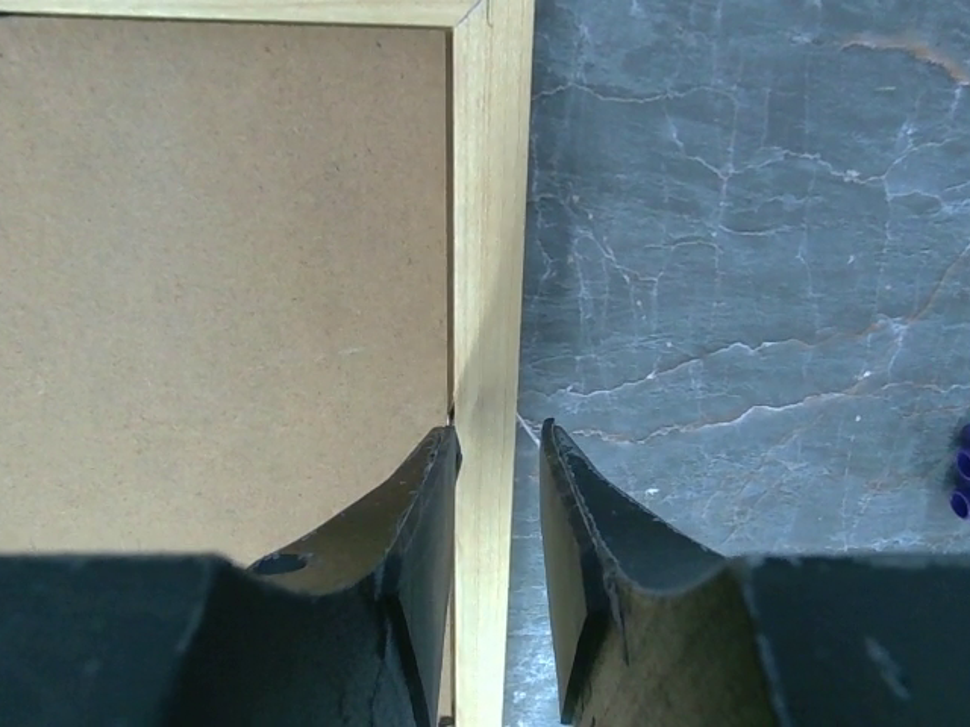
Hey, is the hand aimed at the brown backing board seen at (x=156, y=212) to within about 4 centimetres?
no

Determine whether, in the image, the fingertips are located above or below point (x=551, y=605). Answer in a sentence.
The fingertips appear above point (x=551, y=605) in the image.

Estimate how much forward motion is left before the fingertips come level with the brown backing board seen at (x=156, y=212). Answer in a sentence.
Moving straight along its axis, the tool tip reaches the level of the brown backing board seen at (x=156, y=212) after 32 millimetres.

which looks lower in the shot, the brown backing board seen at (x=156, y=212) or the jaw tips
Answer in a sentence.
The jaw tips are lower in the shot.

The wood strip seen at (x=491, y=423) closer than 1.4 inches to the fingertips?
yes

